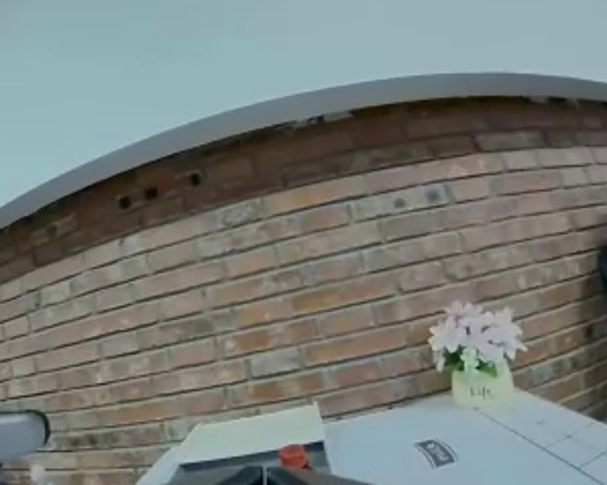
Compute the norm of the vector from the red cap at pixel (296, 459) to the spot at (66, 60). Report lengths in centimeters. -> 104.7 cm
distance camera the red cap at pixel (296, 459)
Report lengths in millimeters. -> 290 mm
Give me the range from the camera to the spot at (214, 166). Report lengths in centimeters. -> 74.3 cm
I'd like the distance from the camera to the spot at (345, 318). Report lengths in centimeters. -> 66.6 cm
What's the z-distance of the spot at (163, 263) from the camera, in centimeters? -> 69.1 cm
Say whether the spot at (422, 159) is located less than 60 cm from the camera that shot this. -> no
